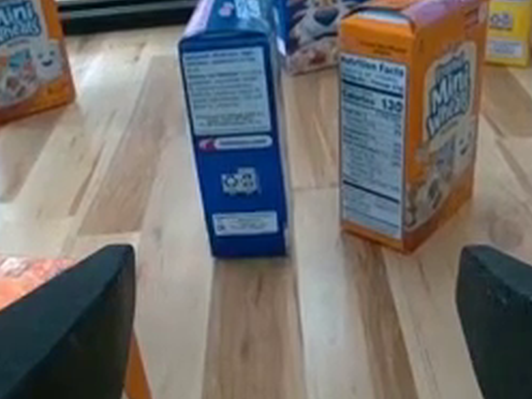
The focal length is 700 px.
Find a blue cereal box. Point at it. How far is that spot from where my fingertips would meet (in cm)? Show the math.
Where the fingertips would meet: pixel (307, 280), depth ≈ 11.0 cm
Blue cereal box: pixel (230, 76), depth ≈ 31.9 cm
Forward = object depth - fingertip depth = 31.9 - 11.0 = 20.9 cm
Right of the fingertips ≈ -1.6 cm
Down from the fingertips ≈ -5.7 cm
Straight-line distance = sqrt(forward^2 + right^2 + down^2) = sqrt(20.9^2 + (-1.6)^2 + (-5.7)^2) = 21.7 cm
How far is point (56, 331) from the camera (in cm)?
7.5
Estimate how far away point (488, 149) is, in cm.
44.4
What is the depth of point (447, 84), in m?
0.334
